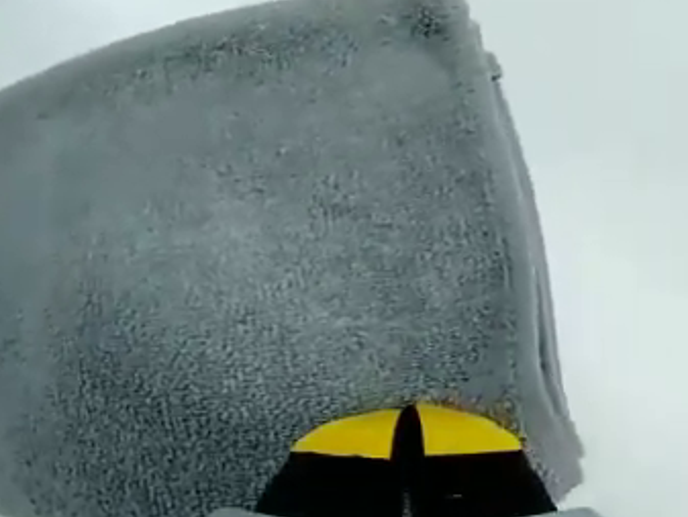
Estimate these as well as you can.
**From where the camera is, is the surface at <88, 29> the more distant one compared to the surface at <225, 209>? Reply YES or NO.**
YES

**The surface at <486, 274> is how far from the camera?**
Depth: 119 millimetres.

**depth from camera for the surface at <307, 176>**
Estimated at 129 millimetres.

